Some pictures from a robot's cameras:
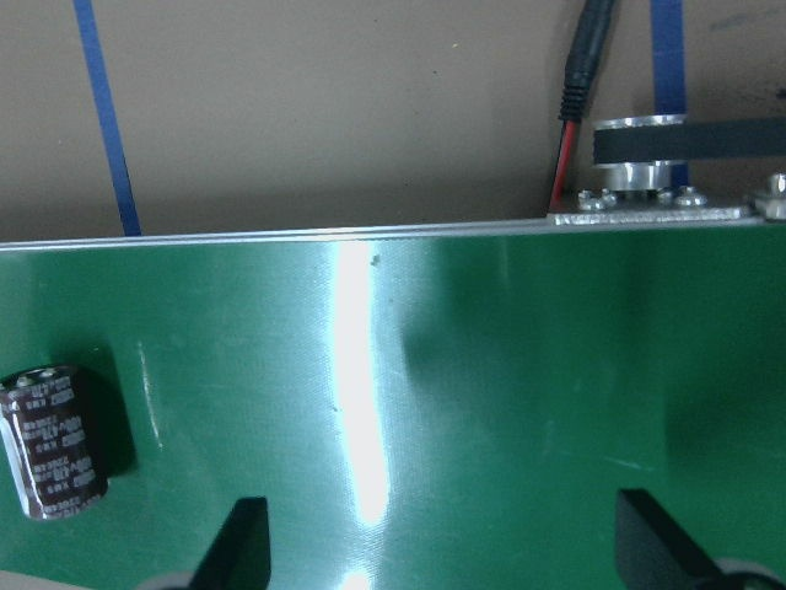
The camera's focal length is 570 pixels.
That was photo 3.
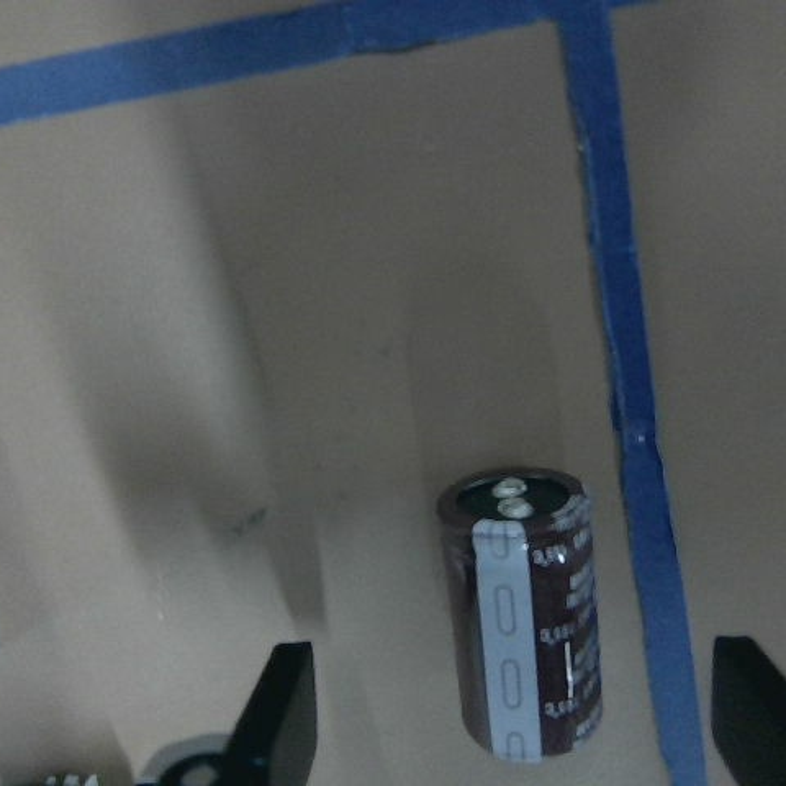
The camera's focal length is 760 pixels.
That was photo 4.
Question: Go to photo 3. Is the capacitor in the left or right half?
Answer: Left.

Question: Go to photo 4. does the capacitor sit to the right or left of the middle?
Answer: Right.

